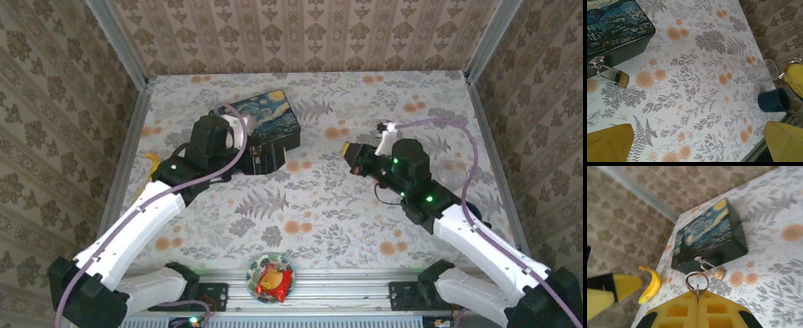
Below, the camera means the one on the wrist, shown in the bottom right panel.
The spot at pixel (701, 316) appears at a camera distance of 6.0 cm.
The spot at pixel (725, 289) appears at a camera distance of 35.8 cm.
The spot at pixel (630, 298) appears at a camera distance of 70.1 cm.
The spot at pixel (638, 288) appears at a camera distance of 27.0 cm.
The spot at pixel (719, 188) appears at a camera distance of 60.5 cm.
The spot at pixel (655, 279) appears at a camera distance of 59.5 cm.
